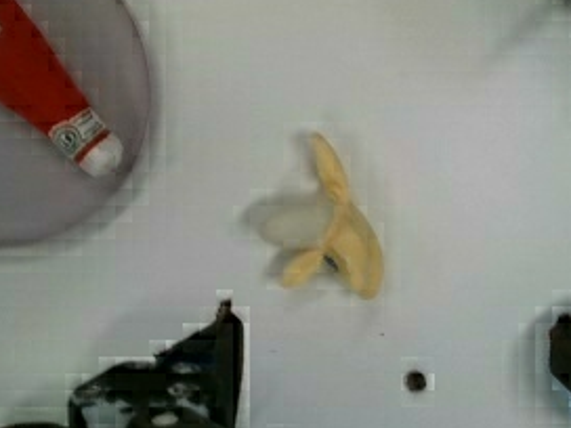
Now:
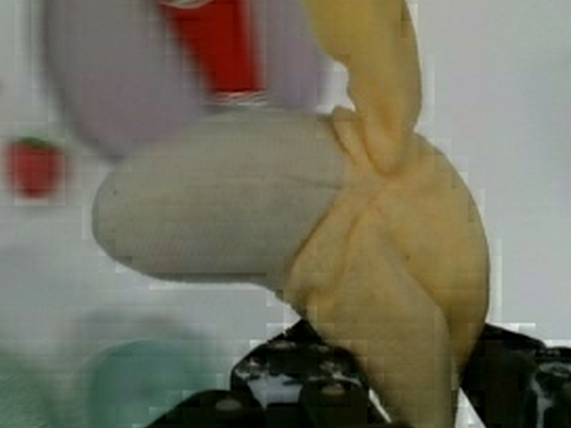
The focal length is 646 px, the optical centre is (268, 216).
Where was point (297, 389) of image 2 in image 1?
on the gripper
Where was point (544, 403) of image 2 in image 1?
on the gripper
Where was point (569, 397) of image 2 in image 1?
on the gripper
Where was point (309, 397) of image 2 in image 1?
on the gripper
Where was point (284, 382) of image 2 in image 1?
on the gripper
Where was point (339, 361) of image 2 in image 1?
on the gripper
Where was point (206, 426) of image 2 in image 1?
on the gripper
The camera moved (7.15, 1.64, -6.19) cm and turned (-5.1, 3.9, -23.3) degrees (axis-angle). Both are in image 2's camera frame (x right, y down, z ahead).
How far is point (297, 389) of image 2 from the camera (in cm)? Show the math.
Same point in image 1: it moves with the camera, so can't triangulate
Estimated depth ≈ 11.4 cm
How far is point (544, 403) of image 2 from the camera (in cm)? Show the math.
Same point in image 1: it moves with the camera, so can't triangulate
Estimated depth ≈ 12.2 cm
